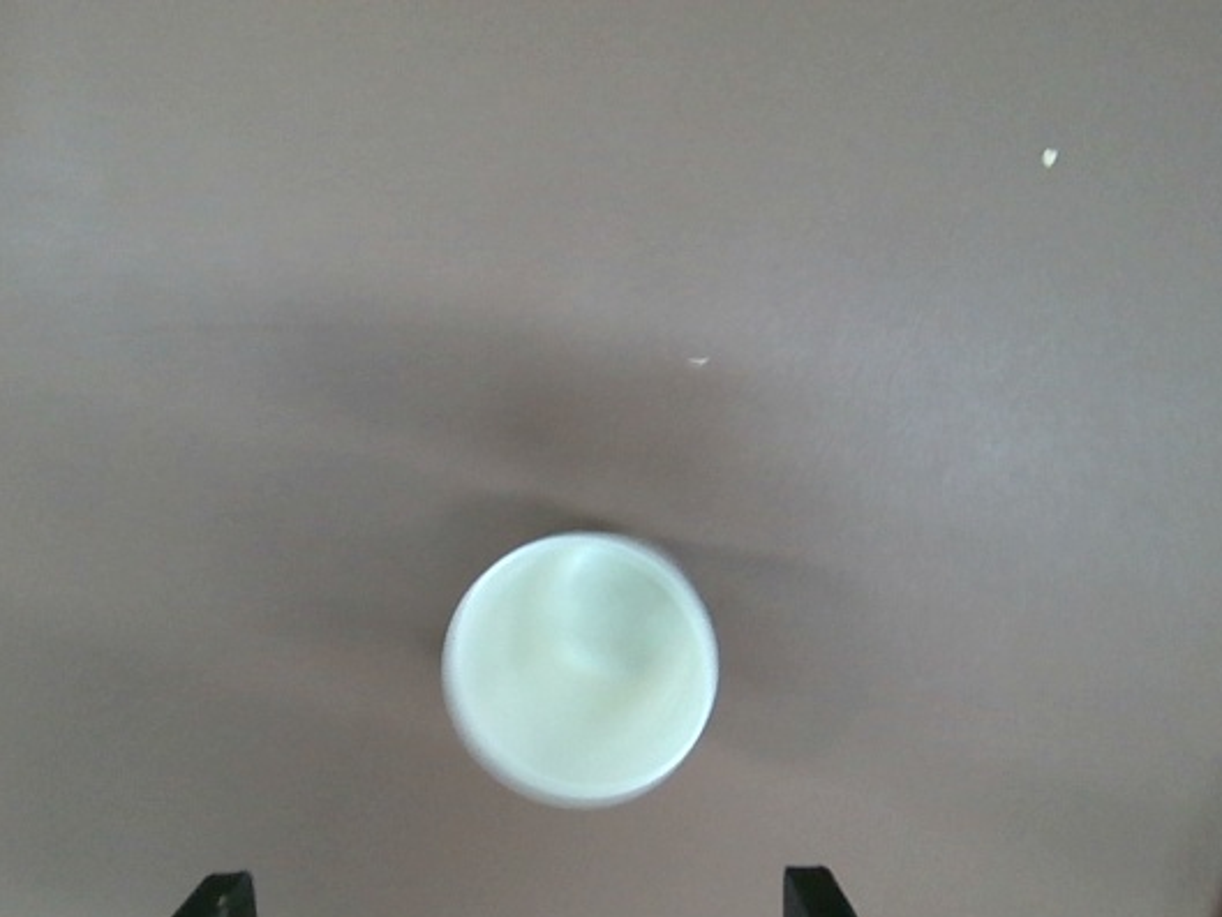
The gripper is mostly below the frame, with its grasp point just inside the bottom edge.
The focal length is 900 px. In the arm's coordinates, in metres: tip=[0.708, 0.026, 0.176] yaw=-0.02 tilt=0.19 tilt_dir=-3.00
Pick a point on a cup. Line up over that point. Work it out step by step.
Cup: pixel (578, 664)
Spot straight below the gripper: (630, 650)
Offset right in the picture ≈ -0.019 m
Offset up in the picture ≈ -0.004 m
Picture right, in the arm's axes = (cos(yaw), sin(yaw)) = (cos(-0.02), sin(-0.02)) = (1.000, -0.020)
Picture up, in the arm's axes = (-sin(yaw), cos(yaw)) = (0.020, 1.000)
Move = offset right · picture right + offset up · picture up = -0.019 · (1.000, -0.020) + (-0.004) · (0.020, 1.000) = (-0.019, -0.004) m
Target = tip + move = (0.708, 0.026) + (-0.019, -0.004) = (0.689, 0.022) m
Distance to move = √((-0.019)² + (-0.004)²) = 0.019 m
Lined up before moving (within 0.02 m)? 0.019 < 0.02, so yes
